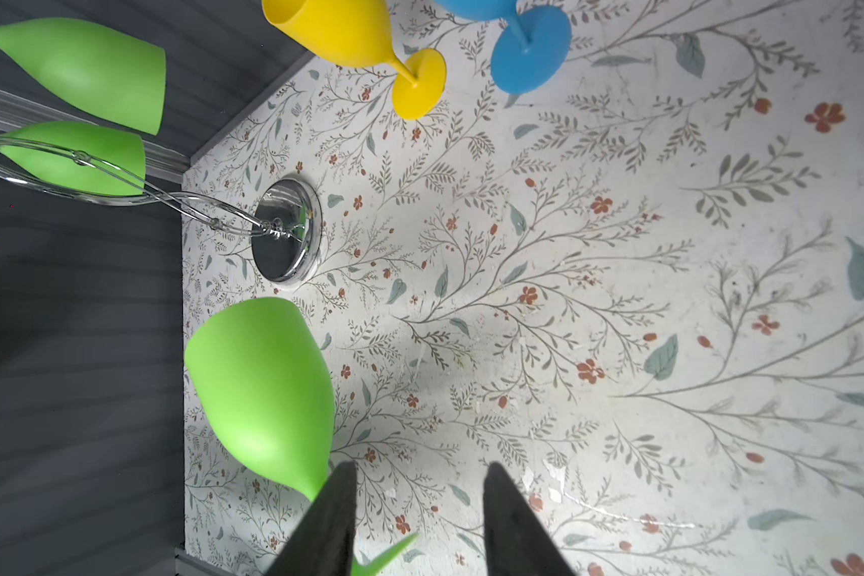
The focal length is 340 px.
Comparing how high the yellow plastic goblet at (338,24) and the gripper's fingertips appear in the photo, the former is higher.
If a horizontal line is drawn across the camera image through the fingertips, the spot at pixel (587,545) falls below it.
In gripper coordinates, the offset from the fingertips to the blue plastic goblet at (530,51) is 107 millimeters right, 129 millimeters up and 312 millimeters forward.
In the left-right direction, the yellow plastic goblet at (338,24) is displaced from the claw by 60 millimeters left.
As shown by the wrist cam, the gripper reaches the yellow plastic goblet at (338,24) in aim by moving up.
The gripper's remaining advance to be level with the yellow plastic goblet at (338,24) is 262 millimeters.
